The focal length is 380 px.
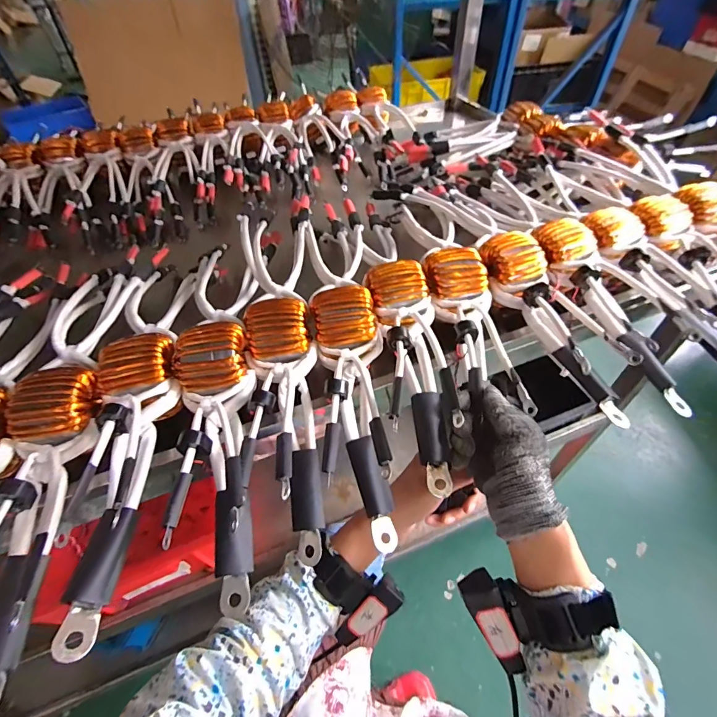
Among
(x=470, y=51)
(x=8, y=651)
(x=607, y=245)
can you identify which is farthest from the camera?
(x=470, y=51)

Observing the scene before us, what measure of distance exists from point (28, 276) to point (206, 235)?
0.948 ft

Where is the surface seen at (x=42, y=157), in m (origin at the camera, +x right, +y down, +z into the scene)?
(-0.588, -0.373, 0.706)

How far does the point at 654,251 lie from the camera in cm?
43.6

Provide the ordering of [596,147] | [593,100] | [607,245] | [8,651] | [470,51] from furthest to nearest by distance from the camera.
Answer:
[593,100]
[470,51]
[596,147]
[607,245]
[8,651]

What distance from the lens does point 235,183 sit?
0.677 meters

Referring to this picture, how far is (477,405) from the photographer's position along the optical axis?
35.8cm

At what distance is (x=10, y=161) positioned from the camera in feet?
2.264

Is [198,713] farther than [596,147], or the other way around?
[596,147]

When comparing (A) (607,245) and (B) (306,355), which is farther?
(A) (607,245)

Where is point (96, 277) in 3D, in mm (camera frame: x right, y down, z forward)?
(-316, -98, 459)

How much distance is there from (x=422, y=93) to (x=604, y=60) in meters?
0.934

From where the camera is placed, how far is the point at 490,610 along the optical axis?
0.982 feet

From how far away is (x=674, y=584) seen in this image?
147.7cm

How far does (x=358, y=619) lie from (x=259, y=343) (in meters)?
0.279

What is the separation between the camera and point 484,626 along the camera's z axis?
0.990 ft

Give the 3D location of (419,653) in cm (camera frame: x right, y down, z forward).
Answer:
(16.0, 77.2, 99.7)

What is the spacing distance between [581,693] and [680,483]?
1589 mm

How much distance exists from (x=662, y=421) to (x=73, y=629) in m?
1.762

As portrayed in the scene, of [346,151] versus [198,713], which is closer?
[198,713]

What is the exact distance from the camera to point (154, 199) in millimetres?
664

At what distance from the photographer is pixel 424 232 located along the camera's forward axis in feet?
1.574

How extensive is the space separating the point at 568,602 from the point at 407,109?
1086mm
